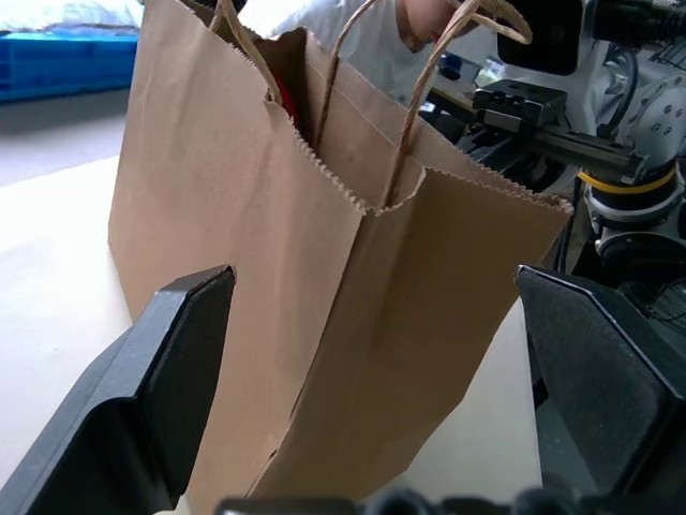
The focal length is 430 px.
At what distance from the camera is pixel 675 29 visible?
170 millimetres

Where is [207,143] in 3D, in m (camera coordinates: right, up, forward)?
(-0.051, 0.044, 0.159)

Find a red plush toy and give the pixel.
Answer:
[289, 105]

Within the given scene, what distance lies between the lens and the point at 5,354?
0.19 meters

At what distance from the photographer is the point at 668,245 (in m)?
0.35

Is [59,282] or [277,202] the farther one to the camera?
[59,282]

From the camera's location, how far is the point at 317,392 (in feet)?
0.38

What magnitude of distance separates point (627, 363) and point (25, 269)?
27.5 centimetres

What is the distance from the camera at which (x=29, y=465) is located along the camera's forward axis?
54 mm

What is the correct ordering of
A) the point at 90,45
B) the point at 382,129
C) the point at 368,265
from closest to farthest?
the point at 368,265, the point at 382,129, the point at 90,45

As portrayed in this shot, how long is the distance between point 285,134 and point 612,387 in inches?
3.83

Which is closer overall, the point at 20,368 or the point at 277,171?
the point at 277,171

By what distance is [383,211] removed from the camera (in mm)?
92

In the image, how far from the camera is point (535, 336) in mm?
95

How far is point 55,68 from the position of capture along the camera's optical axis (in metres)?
0.37

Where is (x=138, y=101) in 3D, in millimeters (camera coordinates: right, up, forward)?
(-103, 80, 212)

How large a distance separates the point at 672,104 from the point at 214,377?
356mm
